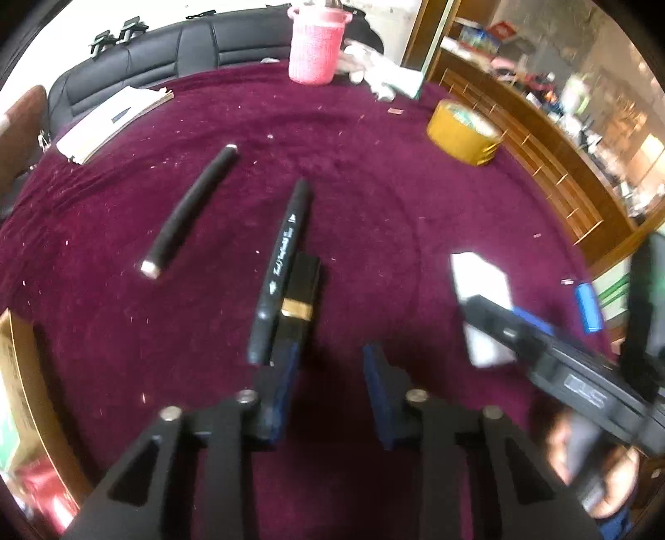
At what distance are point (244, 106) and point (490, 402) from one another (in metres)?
0.424

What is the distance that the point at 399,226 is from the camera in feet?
0.697

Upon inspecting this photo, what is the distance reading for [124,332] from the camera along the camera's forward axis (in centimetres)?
13.1

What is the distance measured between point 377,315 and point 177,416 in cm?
13.6

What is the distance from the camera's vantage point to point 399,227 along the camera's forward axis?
21.2 cm

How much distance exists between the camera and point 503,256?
22.4 centimetres

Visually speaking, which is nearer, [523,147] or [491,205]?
[491,205]

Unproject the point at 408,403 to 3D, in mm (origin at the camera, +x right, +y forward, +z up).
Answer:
(25, 74, -40)

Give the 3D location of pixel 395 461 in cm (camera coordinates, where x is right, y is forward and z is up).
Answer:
(4.0, 12.8, -11.4)

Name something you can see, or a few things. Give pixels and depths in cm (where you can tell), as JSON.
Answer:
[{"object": "black gold-banded tube", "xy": [299, 299], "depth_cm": 14.9}, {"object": "cardboard box", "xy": [25, 398]}, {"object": "black marker", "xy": [282, 257], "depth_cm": 16.2}, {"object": "dark stick", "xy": [191, 207], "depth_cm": 17.5}, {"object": "notebook", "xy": [112, 120]}]

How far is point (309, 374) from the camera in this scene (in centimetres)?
14.6

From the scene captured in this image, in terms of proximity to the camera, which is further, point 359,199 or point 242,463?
point 359,199

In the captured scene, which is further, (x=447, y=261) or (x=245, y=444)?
(x=447, y=261)

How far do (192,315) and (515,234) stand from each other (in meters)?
0.335

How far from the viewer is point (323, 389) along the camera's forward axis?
5.66 inches

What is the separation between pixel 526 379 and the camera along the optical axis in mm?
165

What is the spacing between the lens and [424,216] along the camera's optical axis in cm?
22.4

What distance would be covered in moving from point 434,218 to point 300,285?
0.495ft
